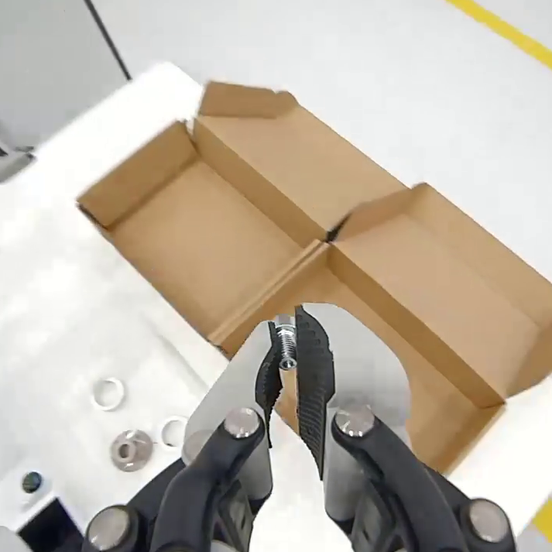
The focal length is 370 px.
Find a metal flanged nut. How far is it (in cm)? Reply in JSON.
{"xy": [130, 448], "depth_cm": 49.6}
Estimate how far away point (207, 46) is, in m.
1.633
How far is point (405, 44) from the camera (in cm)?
159.0
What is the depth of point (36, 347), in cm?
56.2
